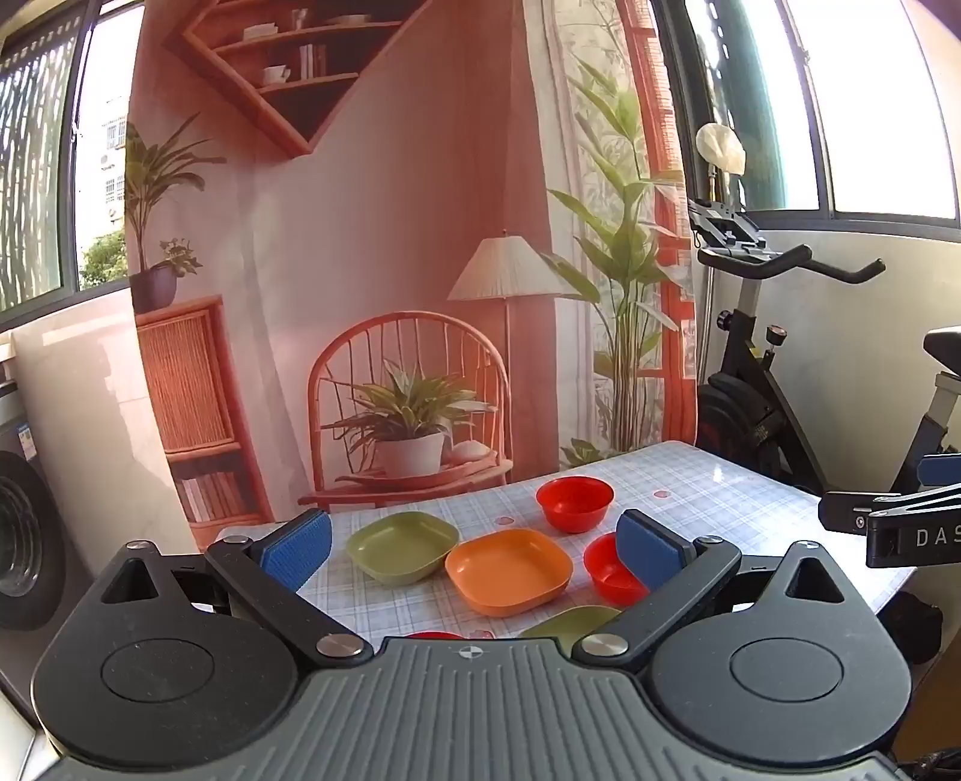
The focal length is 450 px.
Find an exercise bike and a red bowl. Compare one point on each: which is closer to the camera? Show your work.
Exercise bike: at (749, 424), depth ≈ 101.4 cm
Red bowl: at (582, 497), depth ≈ 70.7 cm
Compare the depths: 70.7 < 101.4
Closer: red bowl
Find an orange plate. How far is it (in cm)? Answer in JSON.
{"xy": [512, 571], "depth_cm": 57.5}
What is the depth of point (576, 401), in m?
1.015
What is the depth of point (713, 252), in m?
0.822
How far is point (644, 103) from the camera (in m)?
0.851
